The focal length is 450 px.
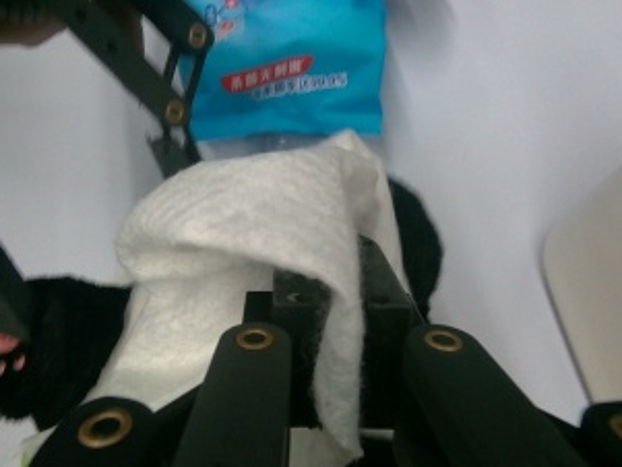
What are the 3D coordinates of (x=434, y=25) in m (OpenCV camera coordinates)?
(0.086, -0.145, 0.319)

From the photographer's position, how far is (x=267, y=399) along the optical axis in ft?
0.19

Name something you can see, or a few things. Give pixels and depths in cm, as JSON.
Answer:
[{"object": "folded white wipe", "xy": [253, 224], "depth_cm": 8.1}]

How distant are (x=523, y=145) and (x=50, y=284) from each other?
26.8 centimetres

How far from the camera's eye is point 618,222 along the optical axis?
0.18 m

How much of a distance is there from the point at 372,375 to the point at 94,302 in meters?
0.11

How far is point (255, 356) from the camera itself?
6.6cm

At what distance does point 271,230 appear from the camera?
81 millimetres

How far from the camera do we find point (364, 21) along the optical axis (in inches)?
9.21

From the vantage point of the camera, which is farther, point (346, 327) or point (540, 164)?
point (540, 164)

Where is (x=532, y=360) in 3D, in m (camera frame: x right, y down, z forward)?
(0.112, 0.065, 0.236)

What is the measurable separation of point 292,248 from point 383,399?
30 millimetres

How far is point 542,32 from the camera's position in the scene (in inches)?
12.59

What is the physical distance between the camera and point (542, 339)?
24.0 centimetres

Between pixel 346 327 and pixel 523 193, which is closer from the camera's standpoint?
pixel 346 327

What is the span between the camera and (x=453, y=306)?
0.25 metres

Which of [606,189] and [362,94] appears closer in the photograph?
[606,189]

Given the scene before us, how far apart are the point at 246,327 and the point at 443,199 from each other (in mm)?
217
